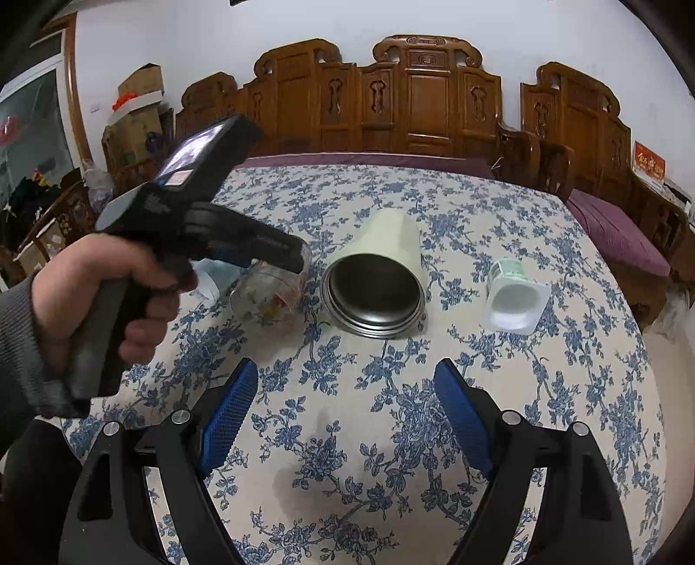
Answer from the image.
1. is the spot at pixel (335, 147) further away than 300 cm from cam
No
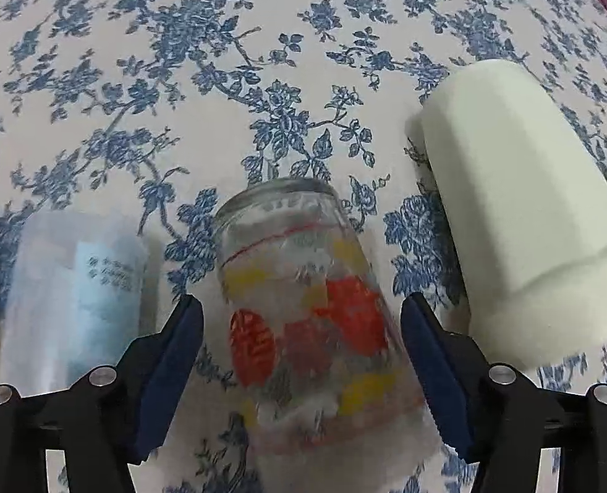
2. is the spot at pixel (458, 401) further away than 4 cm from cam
Yes
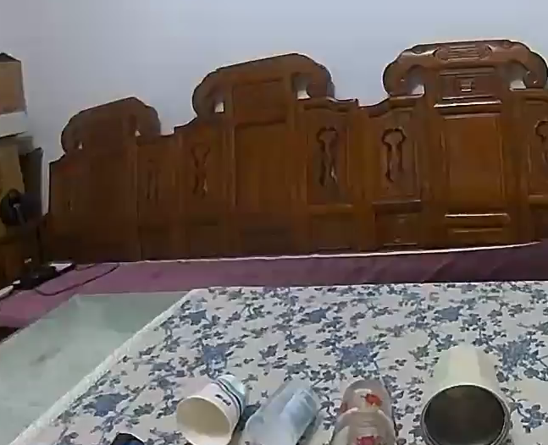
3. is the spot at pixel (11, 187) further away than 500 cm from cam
No
